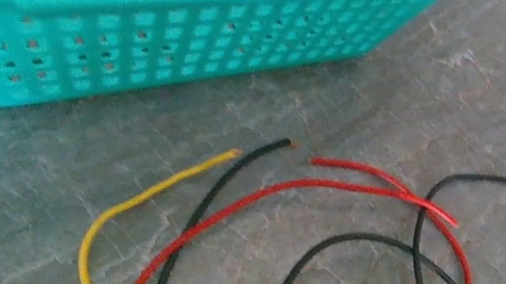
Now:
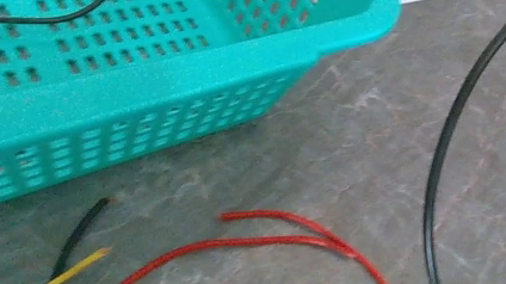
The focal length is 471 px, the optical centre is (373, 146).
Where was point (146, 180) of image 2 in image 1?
[252, 96]
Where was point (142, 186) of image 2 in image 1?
[249, 101]
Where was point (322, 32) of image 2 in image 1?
out of view
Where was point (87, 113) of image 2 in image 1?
out of view
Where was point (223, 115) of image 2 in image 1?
[335, 42]
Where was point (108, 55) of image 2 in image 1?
out of view
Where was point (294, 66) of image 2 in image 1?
out of view
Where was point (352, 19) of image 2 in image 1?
out of view
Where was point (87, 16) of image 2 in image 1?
out of view
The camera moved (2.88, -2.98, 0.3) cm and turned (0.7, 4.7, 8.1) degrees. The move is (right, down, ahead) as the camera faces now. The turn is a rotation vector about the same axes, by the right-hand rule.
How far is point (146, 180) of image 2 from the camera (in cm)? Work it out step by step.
In image 1: (252, 96)
Lens distortion: small
Without the rotation = (252, 96) rotated by (-0.7, -4.7, -8.1) degrees = (204, 121)
Shift in y = 121 - 180 = -59 px
Pixels from centre = 121 - 146 = -25 px
Depth = (focal length * move down - pixels from centre * move ahead) / shift = (471 * (-2.98) - (-25) * 0.3) / (-59) = (-1403.58 - (-7.5)) / (-59) = -1396.08 / (-59) = 23.7 cm
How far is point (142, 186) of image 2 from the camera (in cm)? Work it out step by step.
In image 1: (249, 101)
Lens distortion: small
Without the rotation = (249, 101) rotated by (-0.7, -4.7, -8.1) degrees = (202, 127)
Shift in x = 202 - 142 = 60 px
Pixels from centre = 202 - 373 = -171 px
Depth = (focal length * move right - pixels from centre * move ahead) / shift = (471 * 2.88 - (-171) * 0.3) / 60 = (1356.48 - (-51.3)) / 60 = 1407.78 / 60 = 23.5 cm
